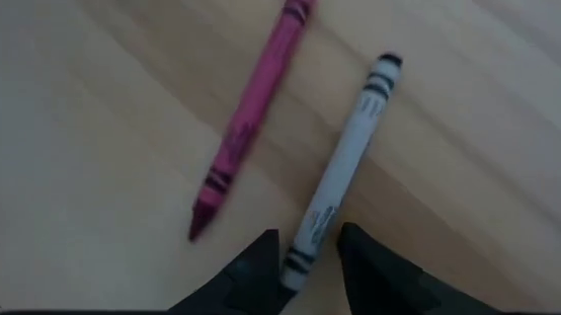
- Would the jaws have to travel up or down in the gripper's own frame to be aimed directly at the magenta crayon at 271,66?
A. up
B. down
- A
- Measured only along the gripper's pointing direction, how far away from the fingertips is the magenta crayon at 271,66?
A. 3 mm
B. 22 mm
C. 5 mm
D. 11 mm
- B
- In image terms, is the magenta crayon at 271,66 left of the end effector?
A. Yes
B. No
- A
